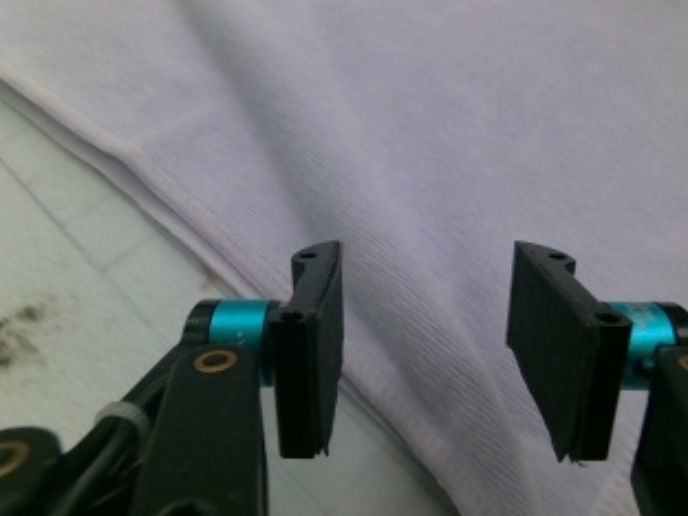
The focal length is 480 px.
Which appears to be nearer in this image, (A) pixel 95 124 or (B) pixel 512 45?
(A) pixel 95 124

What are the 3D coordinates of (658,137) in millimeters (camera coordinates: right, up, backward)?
(120, 46, -173)

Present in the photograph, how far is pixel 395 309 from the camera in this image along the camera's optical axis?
13.9cm

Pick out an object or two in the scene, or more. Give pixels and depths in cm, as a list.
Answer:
- cloth [488, 137]: 17.4 cm
- bare white mat [36, 270]: 14.8 cm

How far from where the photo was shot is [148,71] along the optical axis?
19.6 centimetres

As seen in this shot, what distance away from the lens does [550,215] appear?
155 mm

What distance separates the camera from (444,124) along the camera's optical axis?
0.18m

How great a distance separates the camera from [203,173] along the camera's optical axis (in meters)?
0.17

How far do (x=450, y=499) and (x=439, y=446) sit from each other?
0.040ft

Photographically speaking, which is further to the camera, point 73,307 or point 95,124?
point 95,124

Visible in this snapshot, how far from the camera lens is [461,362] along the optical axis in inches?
5.09

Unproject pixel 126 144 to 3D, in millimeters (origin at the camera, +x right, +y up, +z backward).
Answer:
(-76, 40, -175)

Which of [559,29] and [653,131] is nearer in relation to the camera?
[653,131]

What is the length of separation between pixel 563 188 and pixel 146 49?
174mm

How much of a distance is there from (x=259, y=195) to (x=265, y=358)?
9.2cm

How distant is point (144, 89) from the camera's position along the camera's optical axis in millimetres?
190

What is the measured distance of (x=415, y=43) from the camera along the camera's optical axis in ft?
0.67

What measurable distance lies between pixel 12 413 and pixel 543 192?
0.549 feet
